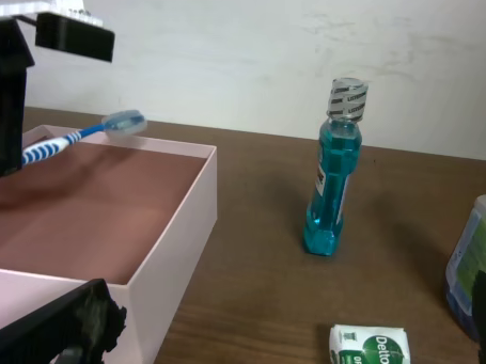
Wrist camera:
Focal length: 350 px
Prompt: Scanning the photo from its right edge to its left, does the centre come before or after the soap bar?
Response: After

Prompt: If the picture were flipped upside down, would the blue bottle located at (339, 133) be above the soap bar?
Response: No

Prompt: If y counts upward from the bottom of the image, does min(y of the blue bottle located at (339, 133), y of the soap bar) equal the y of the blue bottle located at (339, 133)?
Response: No

